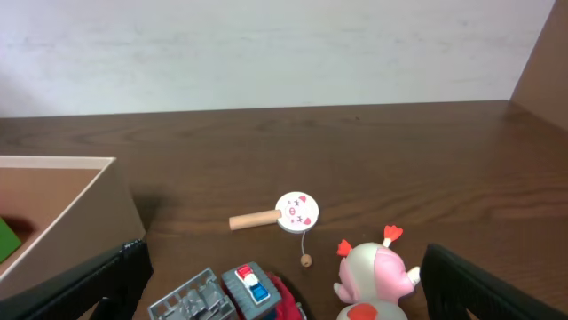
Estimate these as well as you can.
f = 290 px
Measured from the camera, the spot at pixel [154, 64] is 55 cm away.
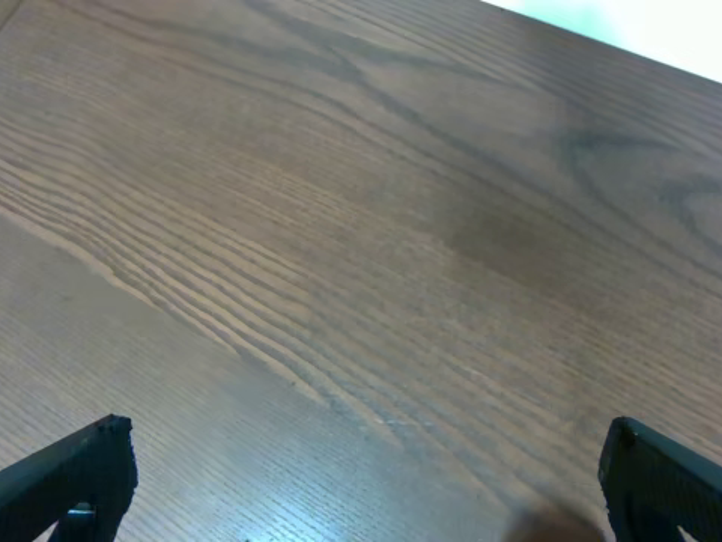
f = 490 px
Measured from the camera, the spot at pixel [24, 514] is 7 cm away.
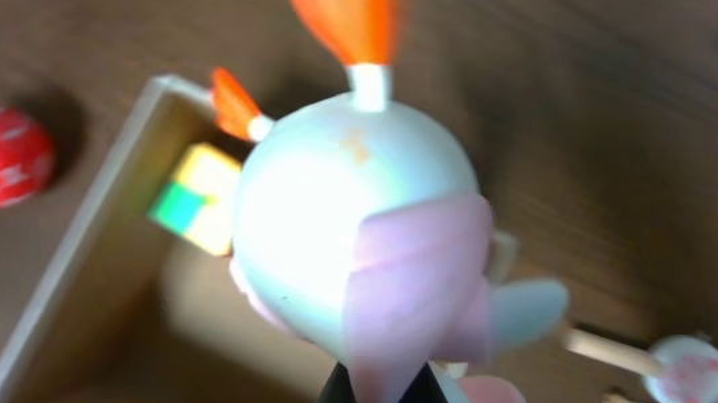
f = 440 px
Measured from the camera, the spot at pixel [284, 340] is 29 cm away.
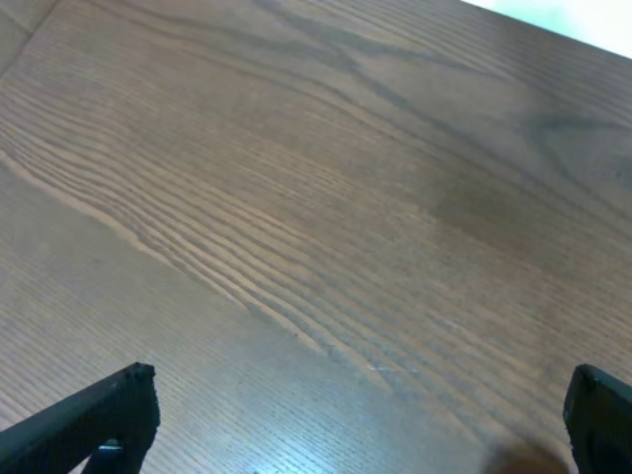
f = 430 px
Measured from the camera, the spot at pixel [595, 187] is 33 cm away.
